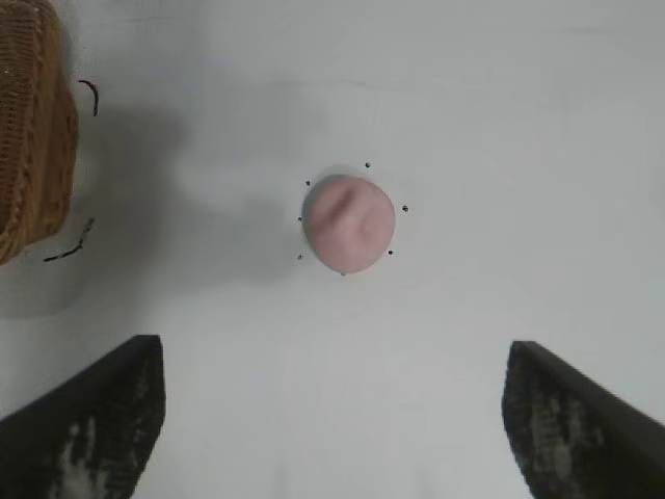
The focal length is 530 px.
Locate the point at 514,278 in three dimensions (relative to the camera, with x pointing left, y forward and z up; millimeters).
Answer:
(-127, 379, -28)

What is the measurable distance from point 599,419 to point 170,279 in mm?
352

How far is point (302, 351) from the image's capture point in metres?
0.381

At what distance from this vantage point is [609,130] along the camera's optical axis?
39.6 cm

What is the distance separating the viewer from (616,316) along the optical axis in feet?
1.216

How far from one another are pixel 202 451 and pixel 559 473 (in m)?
0.326

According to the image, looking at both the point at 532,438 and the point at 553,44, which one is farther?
the point at 553,44

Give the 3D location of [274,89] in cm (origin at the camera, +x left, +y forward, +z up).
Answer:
(4.8, 42.3, 11.7)

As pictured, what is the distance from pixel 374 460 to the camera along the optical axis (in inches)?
14.41

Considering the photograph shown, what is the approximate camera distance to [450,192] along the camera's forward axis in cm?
39.4

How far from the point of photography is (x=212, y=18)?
0.441 metres

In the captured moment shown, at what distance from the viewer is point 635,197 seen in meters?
0.385

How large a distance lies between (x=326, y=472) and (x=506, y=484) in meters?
0.120

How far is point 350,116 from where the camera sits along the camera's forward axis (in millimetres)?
413

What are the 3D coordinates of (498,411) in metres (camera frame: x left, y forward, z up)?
(-0.111, 0.366, -0.118)

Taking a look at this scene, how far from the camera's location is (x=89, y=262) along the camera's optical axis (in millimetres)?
406

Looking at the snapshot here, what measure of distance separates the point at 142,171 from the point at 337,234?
0.171 meters

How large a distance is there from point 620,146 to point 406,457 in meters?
0.271

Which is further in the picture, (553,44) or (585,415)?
(553,44)

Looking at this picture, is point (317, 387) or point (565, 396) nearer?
point (565, 396)

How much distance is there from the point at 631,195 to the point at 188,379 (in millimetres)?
343
